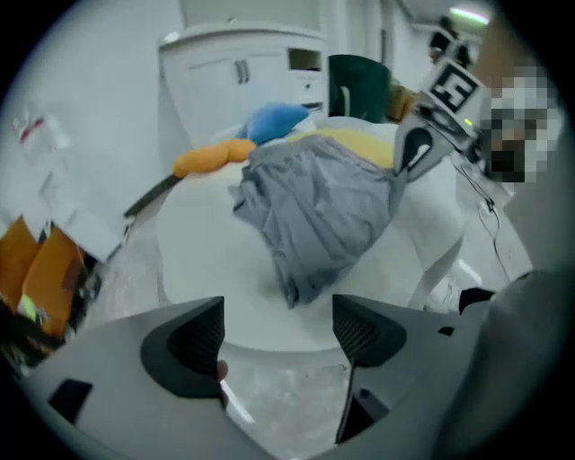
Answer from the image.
(1) Along the camera's depth axis, how much farther is the spot at (178, 207) than the spot at (329, 331)? Tell me briefly.
Solution: Something like 132 mm.
(2) Measured from the camera, is the spot at (316, 322) farther than the spot at (323, 128)? Write 1 for yes and 0 for no.
Solution: 0
(3) Let me know the depth of the spot at (251, 195). Answer in a sentence.
Solution: It's roughly 197 mm from the lens.
